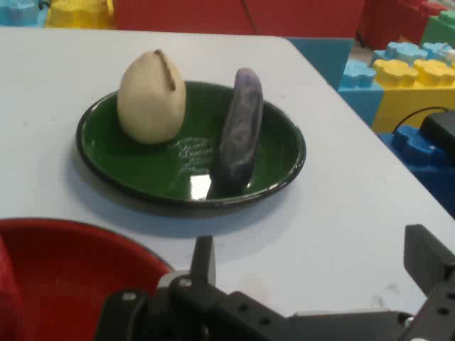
What's the eggplant @ (232, 163)'s width? Tell me briefly.
Edge to edge, the eggplant @ (232, 163) spans 36 mm.
need width of the potato @ (152, 92)
Tell me briefly.
Edge to edge, the potato @ (152, 92) spans 65 mm.
